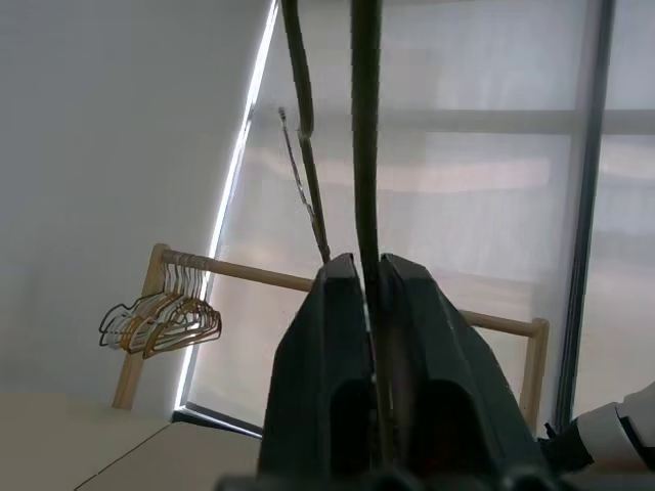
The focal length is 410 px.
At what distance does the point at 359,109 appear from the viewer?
6.5cm

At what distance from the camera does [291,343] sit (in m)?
0.070

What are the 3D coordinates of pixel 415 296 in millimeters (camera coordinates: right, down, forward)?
(16, 9, 74)

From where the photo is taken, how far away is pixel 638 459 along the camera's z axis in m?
0.334

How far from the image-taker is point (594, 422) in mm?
371

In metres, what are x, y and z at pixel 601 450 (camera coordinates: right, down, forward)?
(0.243, 0.182, 0.356)

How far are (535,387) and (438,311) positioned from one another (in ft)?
2.350

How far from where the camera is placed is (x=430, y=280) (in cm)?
7.9

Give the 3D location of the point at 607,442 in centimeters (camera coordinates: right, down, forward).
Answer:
(24.7, 17.3, 35.4)

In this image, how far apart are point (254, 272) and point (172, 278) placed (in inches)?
7.02

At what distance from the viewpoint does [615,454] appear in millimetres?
347

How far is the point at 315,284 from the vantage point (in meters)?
0.079

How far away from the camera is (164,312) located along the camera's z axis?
2.611ft

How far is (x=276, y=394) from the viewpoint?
6.4cm
